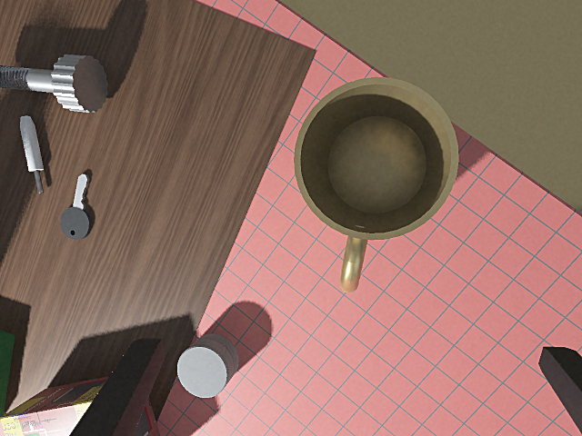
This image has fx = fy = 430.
* **EE-frame delta to the cylinder at [207, 365]:** 75 millimeters to the left, 151 millimeters down and 158 millimeters forward.
* **closer to gripper tips (the plug at [32, 149], the bolt at [67, 81]):** The bolt.
* **gripper approach distance the mug at [375, 163]:** 202 millimeters.
* **the surface at [128, 120] position wrt fingertips:** 141 millimeters to the left, 1 millimeter up and 245 millimeters forward.
* **tool tip to the surface at [332, 194] along axis:** 177 millimeters.
* **nearer to end effector the key at [77, 213] vs the surface at [7, 138]:** The key at [77, 213].
